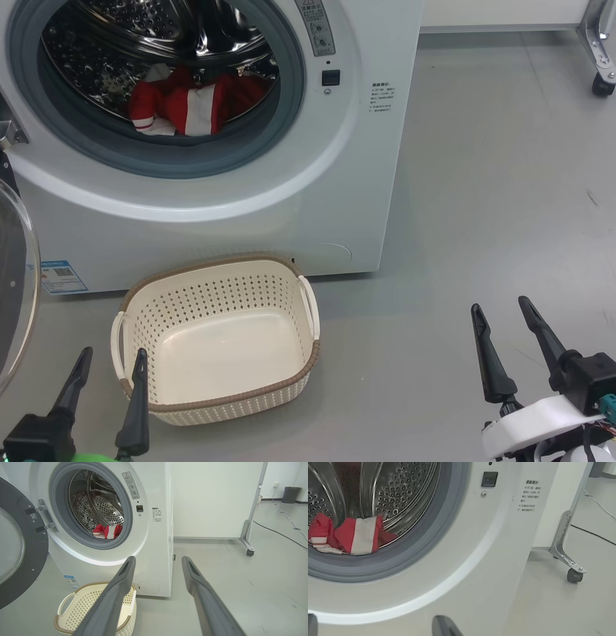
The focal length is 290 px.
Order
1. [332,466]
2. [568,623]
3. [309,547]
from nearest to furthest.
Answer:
[309,547] < [332,466] < [568,623]

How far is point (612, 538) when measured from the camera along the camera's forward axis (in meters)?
1.668

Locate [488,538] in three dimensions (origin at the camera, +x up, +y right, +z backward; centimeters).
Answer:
(1.5, 3.9, -47.4)

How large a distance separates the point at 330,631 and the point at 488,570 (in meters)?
0.280

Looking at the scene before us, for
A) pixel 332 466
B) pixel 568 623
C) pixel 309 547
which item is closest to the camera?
pixel 309 547

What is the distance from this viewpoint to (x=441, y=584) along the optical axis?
1.607ft

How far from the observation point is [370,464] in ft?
2.176

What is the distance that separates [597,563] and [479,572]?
3.333 ft

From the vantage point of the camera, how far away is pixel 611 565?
1375mm

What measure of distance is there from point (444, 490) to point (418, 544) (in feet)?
0.285

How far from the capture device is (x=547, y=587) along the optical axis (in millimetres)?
1124

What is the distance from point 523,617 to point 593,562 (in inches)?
22.54

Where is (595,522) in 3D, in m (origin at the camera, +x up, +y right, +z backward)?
(0.139, 0.710, -1.845)

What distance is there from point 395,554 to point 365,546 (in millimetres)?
69

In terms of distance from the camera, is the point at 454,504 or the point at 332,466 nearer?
the point at 454,504

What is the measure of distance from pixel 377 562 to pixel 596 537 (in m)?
1.418

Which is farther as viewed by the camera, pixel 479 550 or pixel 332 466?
pixel 332 466

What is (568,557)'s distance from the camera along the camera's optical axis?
4.202 feet

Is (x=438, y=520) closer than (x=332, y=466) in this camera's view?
Yes

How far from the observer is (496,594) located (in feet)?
1.729

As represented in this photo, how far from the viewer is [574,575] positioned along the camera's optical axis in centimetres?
119.1

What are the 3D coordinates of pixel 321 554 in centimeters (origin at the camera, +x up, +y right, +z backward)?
(-0.8, -21.8, -42.2)

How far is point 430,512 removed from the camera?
44.9 centimetres
